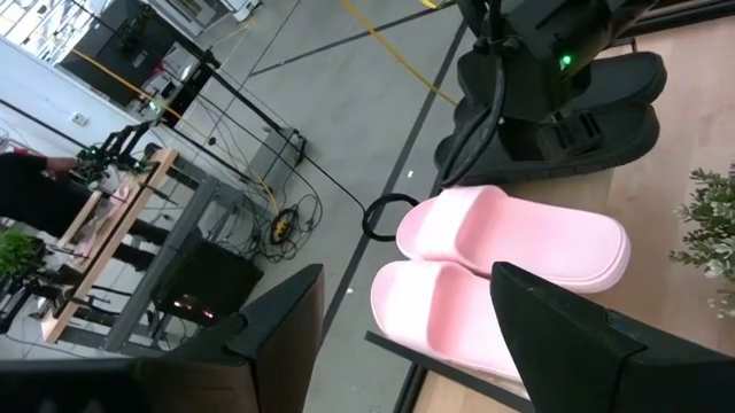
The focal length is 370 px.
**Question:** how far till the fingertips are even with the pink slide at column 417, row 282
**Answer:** 9.5 in

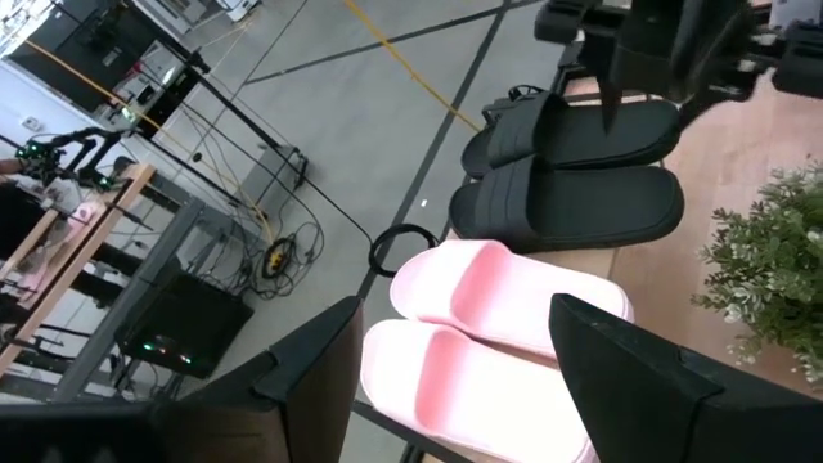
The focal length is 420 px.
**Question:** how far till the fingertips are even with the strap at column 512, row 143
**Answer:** 15.1 in

